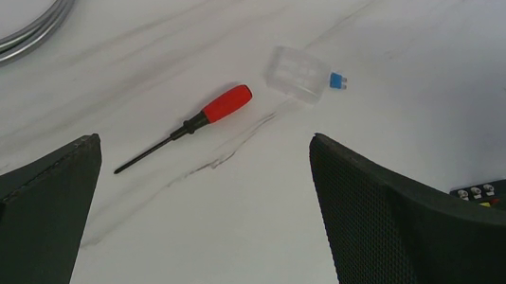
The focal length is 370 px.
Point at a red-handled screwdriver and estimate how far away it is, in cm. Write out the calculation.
Location: (235, 97)
Edge pixels: (117, 173), (248, 89)
Apparent size = sqrt((248 - 117)^2 + (173 - 89)^2) = 156 px
Actual size ≈ 16.4 cm
Distance = focal length * actual size / apparent size = 370 * 16.4 / 156 = 38.9 cm
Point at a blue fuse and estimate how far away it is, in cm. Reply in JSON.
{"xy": [338, 80], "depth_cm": 43.9}
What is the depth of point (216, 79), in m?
0.432
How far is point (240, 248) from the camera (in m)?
0.353
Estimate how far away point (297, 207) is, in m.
0.372
